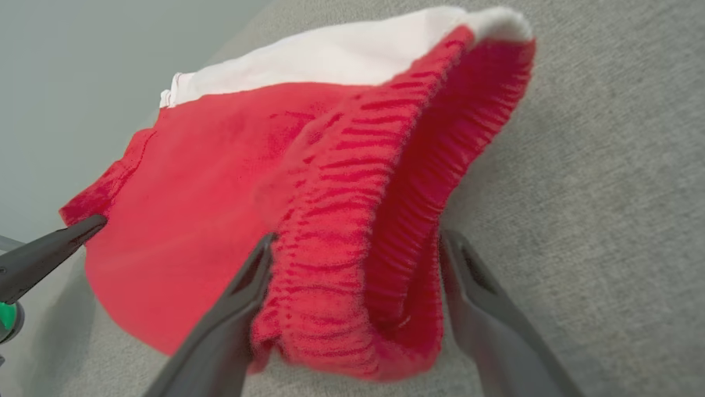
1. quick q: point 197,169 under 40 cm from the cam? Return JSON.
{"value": true}
